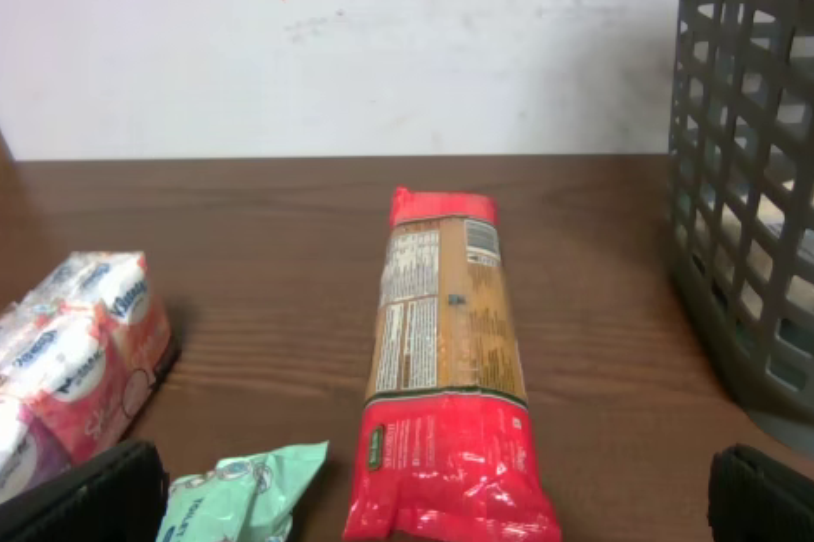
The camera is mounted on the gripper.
Input: Quick one: lateral offset from the jaws to the mint packet in centimetres?
Output: 7.8 centimeters left
Input: Still short of the mint packet after the jaws advance 10 centimeters straight ahead? Yes or no?
Output: No
Input: Which way, up or down in the wrist camera picture, should the jaws move so they point straight at the mint packet?
Output: Down
Input: How far away along the pointing direction is the red pasta package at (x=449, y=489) from the gripper fingertips in centimetres?
Output: 10.7 centimeters
